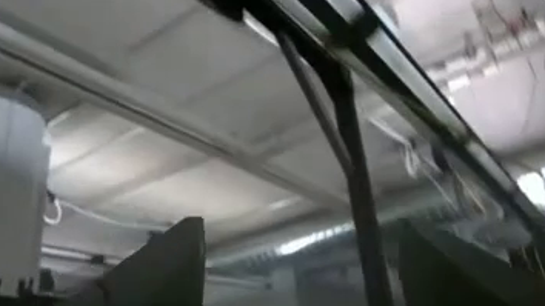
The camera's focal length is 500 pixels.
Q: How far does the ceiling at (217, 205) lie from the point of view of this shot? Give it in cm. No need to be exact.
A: About 428 cm.
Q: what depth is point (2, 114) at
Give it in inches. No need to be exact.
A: I'd say 106 in.
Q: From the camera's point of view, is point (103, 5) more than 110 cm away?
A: Yes.
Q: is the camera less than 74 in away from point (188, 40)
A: No.
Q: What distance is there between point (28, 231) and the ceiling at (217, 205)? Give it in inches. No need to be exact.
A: That's roughly 78 in.
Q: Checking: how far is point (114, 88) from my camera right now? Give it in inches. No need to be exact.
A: Roughly 109 in from the viewpoint.
